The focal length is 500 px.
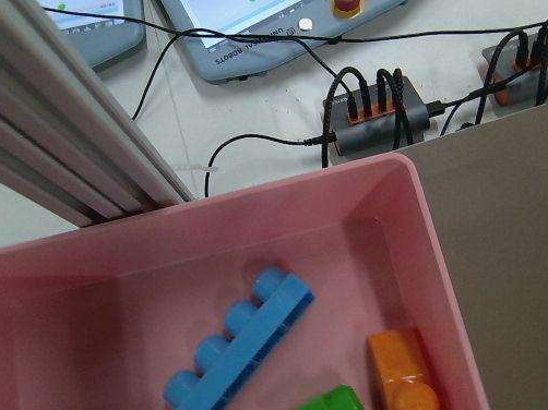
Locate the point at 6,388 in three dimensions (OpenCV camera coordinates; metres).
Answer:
(-0.200, 0.138, 0.373)

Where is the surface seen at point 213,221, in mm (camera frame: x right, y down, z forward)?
(-40, 11, 337)

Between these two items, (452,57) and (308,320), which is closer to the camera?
(308,320)

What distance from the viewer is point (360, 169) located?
0.308 metres

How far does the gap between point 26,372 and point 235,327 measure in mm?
173

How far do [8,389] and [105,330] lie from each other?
8.1cm

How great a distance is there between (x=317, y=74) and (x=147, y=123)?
7.85 inches

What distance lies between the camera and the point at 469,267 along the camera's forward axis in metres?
0.379

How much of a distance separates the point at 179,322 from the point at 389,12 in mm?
421

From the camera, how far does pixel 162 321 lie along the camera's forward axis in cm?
39.0

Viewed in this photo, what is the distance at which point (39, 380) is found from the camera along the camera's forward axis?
1.266ft

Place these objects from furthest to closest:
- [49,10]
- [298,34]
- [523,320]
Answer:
[49,10]
[298,34]
[523,320]

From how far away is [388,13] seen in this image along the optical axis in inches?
22.99

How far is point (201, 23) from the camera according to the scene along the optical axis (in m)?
0.577

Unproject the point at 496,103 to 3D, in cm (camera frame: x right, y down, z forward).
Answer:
(23.1, -10.6, 52.8)

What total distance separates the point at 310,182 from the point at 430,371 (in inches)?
6.24

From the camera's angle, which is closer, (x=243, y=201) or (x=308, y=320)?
(x=243, y=201)

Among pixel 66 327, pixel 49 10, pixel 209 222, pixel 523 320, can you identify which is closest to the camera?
pixel 209 222

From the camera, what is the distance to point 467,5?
579 mm

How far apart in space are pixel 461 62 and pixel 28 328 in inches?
19.60

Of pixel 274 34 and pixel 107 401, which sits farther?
pixel 274 34

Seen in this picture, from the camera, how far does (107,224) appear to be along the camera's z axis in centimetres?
31.0

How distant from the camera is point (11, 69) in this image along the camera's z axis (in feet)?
0.595
